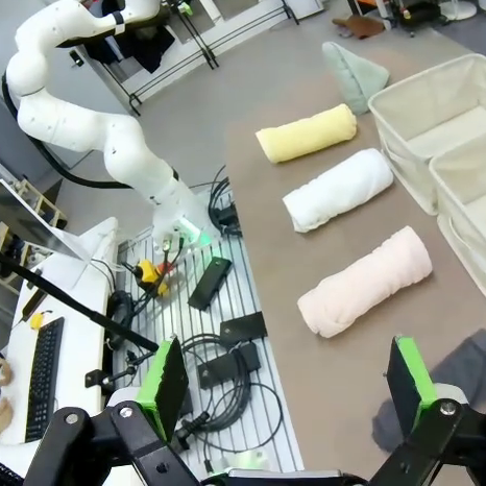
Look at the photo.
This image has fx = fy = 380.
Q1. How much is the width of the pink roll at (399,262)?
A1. 2.7 inches.

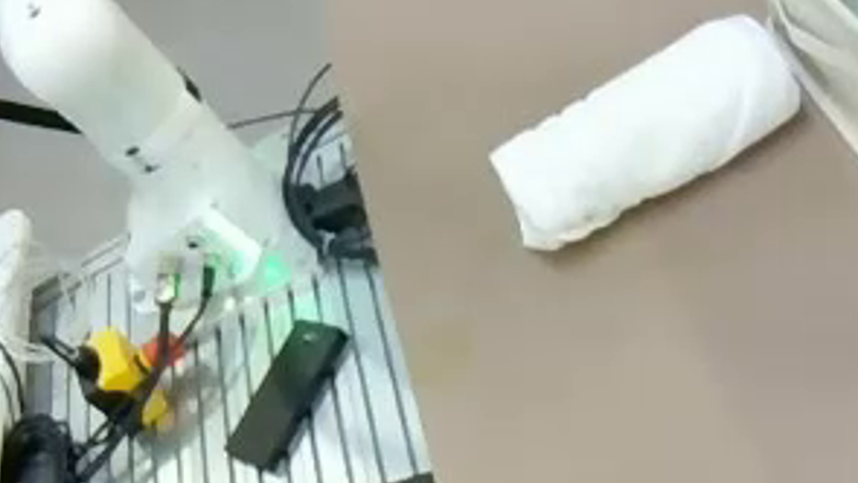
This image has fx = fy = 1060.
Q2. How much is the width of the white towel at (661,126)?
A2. 3.3 inches.

